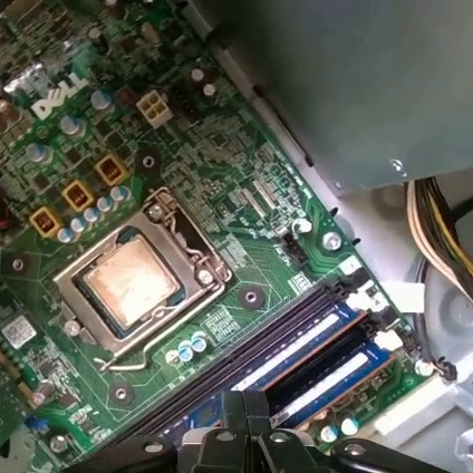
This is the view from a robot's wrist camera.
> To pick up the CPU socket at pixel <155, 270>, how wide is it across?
2.6 inches
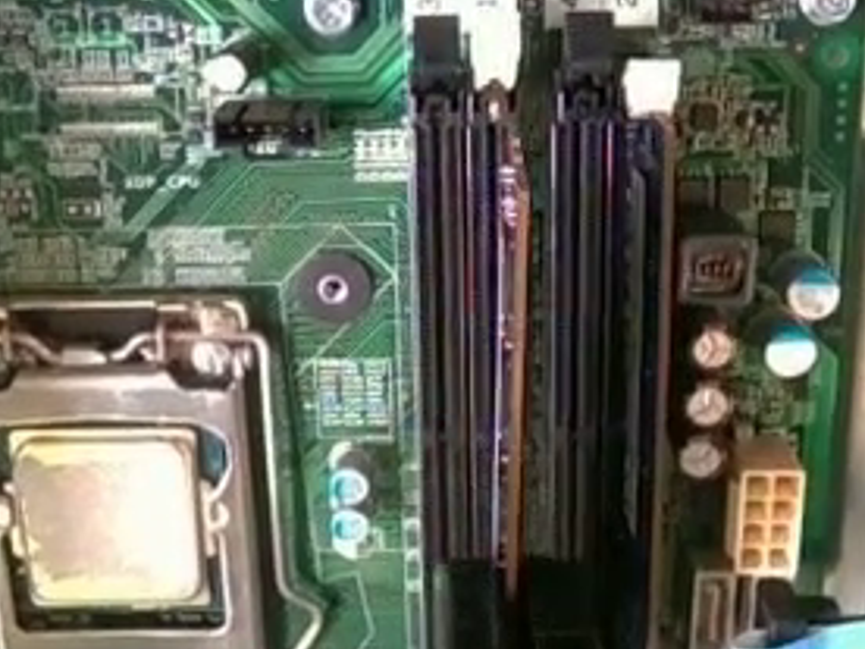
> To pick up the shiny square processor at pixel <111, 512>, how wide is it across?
1.2 inches
